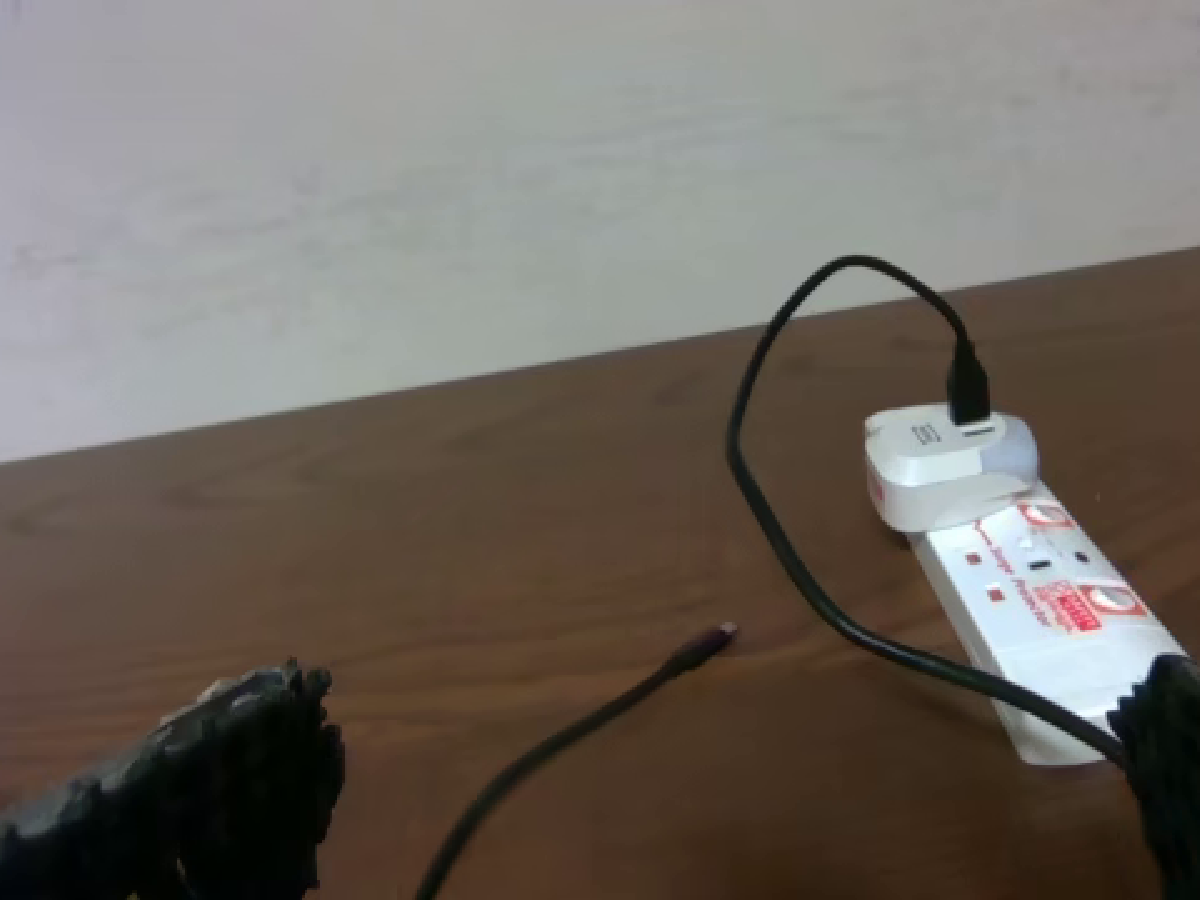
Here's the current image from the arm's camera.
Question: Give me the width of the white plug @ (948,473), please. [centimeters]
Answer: The real width of the white plug @ (948,473) is roughly 6.9 centimeters.

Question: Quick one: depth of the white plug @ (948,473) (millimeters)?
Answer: The z-distance from the camera to the white plug @ (948,473) is 330 millimeters.

